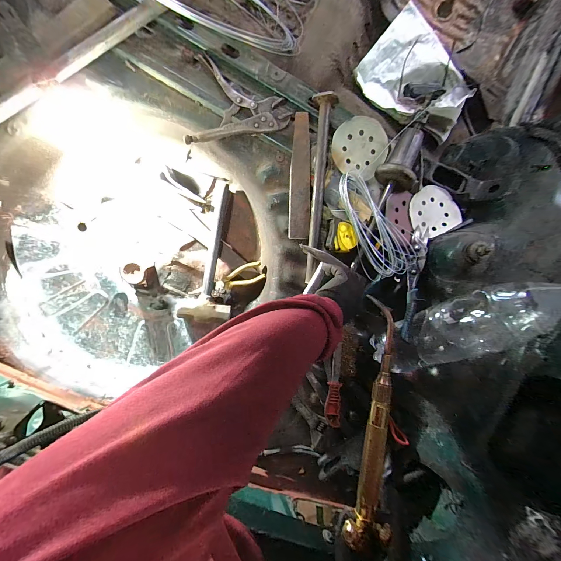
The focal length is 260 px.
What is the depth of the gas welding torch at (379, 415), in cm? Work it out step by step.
Opposite edges: (369, 295), (366, 555)
Physical size across the view: about 36.5 cm
Size in pixels = sqrt((369 - 366)^2 + (555 - 295)^2) = 260 px
Distance = focal length * physical size / size in pixels = 260 * 36.5 / 260 = 36.5 cm
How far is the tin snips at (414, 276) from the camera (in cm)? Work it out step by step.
Opposite edges: (422, 227), (404, 340)
Physical size across the view: about 22.5 cm
Size in pixels = sqrt((422 - 404)^2 + (340 - 227)^2) = 114 px
Distance = focal length * physical size / size in pixels = 260 * 22.5 / 114 = 51.3 cm
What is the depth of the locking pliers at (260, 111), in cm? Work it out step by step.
Opposite edges: (196, 55), (289, 124)
Physical size across the view: about 23.1 cm
Size in pixels = sqrt((289 - 196)^2 + (124 - 55)^2) = 116 px
Distance = focal length * physical size / size in pixels = 260 * 23.1 / 116 = 51.8 cm
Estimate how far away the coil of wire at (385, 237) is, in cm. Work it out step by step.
Opposite edges: (340, 176), (407, 270)
Physical size across the view: about 23.0 cm
Size in pixels = sqrt((407 - 340)^2 + (270 - 176)^2) = 115 px
Distance = focal length * physical size / size in pixels = 260 * 23.0 / 115 = 52.0 cm
